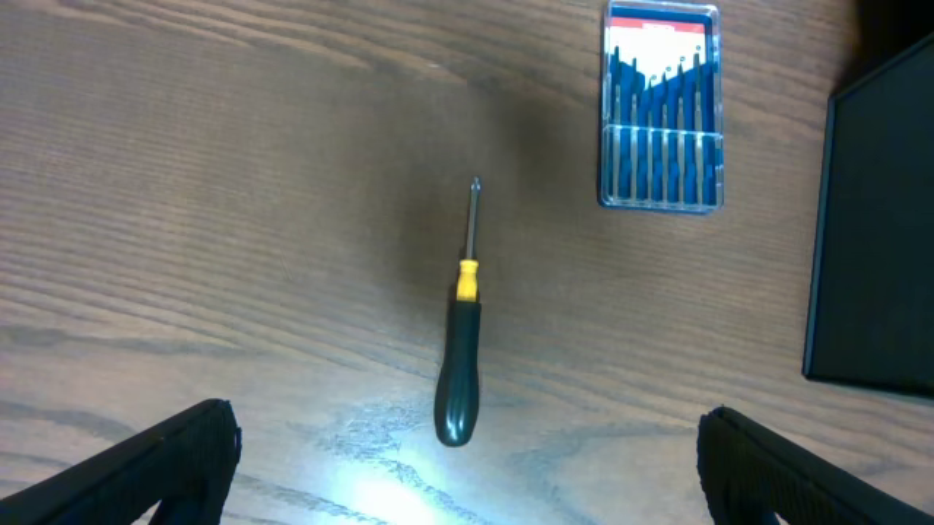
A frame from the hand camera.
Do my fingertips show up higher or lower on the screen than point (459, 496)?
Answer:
higher
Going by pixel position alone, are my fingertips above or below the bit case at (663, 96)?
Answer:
below
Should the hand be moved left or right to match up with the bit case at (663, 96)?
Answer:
right
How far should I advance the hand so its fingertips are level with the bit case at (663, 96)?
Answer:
around 23.6 cm
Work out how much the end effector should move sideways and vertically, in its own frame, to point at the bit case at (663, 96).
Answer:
right by 11.9 cm, up by 3.6 cm
